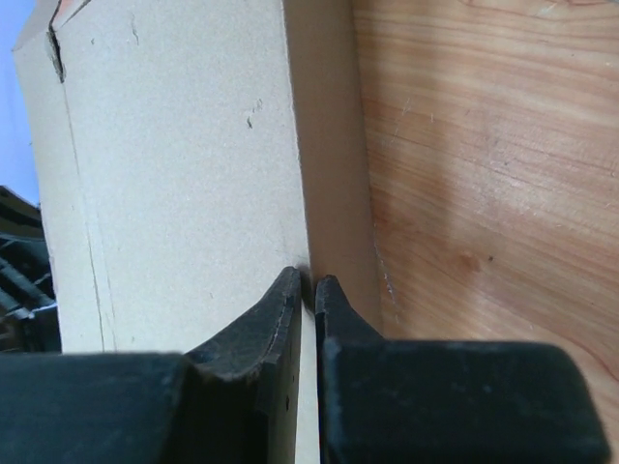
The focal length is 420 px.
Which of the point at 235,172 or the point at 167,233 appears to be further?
the point at 167,233

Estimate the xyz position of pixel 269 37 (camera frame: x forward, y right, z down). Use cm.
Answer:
(15.0, -1.4, -7.1)

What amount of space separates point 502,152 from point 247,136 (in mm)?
96

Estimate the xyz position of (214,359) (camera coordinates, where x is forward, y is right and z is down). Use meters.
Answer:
(0.074, -0.017, 0.022)

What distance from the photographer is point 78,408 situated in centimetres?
3.3

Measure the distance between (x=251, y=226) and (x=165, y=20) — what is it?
109 millimetres

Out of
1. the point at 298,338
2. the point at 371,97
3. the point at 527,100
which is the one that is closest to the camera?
the point at 298,338

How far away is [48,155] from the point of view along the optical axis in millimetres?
322

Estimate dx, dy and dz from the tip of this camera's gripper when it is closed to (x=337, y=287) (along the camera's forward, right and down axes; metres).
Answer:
(-0.027, 0.007, -0.001)

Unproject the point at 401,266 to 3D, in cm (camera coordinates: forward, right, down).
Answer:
(18.2, 4.1, 1.5)

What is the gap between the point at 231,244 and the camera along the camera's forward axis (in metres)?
0.18

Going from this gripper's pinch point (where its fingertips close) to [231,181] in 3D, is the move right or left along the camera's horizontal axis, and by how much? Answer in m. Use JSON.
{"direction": "left", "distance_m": 0.034}

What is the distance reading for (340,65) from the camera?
17.2cm

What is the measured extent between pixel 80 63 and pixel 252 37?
0.17 meters

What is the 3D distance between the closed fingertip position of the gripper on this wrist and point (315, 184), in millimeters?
35

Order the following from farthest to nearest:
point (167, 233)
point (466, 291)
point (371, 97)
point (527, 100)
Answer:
point (167, 233)
point (371, 97)
point (466, 291)
point (527, 100)

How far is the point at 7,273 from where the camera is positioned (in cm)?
34.8

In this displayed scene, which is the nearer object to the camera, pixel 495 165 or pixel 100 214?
pixel 495 165

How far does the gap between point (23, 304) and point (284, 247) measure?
1.015 ft

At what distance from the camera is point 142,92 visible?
0.22 meters

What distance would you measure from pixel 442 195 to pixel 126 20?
186 mm

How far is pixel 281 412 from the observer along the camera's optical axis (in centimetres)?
8.0

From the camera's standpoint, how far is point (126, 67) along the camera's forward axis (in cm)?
22.7

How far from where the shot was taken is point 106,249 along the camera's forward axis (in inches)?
10.81

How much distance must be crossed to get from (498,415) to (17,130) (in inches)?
32.38

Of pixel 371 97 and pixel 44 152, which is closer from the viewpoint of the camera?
pixel 371 97

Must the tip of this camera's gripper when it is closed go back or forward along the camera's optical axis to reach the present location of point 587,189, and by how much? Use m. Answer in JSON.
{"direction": "back", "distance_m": 0.025}
